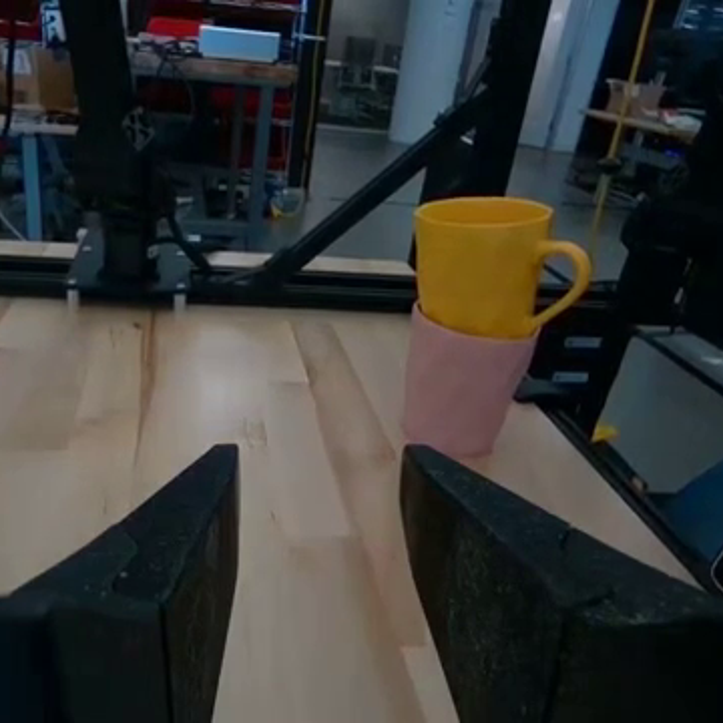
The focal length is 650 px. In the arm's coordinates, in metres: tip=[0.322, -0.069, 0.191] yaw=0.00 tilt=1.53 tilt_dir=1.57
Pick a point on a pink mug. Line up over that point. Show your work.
Pink mug: at (464, 382)
Going straight down, the gripper lands: below the picture
Gap right in the picture ≈ 0.133 m
Gap up in the picture ≈ 0.320 m
Picture right, in the arm's axes = (cos(yaw), sin(yaw)) = (cos(0.00), sin(0.00)) = (1.000, 0.000)
Picture up, in the arm's axes = (-sin(yaw), cos(yaw)) = (0.000, 1.000)
Move = gap right × picture right + gap up × picture up = 0.133 × (1.000, 0.000) + 0.320 × (0.000, 1.000) = (0.133, 0.320) m
New position = tip + move = (0.322, -0.069) + (0.133, 0.320) = (0.455, 0.251) m
Length of the move = √(0.133² + 0.320²) = 0.347 m
Already lined up (within 0.02 m)? 0.347 ≥ 0.02, so no
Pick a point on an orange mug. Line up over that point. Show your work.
Orange mug: at (489, 262)
Going straight down, the gripper lands: below the picture
Gap right in the picture ≈ 0.128 m
Gap up in the picture ≈ 0.315 m
Picture right, in the arm's axes = (cos(yaw), sin(yaw)) = (cos(0.00), sin(0.00)) = (1.000, 0.000)
Picture up, in the arm's axes = (-sin(yaw), cos(yaw)) = (0.000, 1.000)
Move = gap right × picture right + gap up × picture up = 0.128 × (1.000, 0.000) + 0.315 × (0.000, 1.000) = (0.128, 0.315) m
New position = tip + move = (0.322, -0.069) + (0.128, 0.315) = (0.450, 0.246) m
Length of the move = √(0.128² + 0.315²) = 0.340 m
Already lined up (within 0.02 m)? 0.340 ≥ 0.02, so no
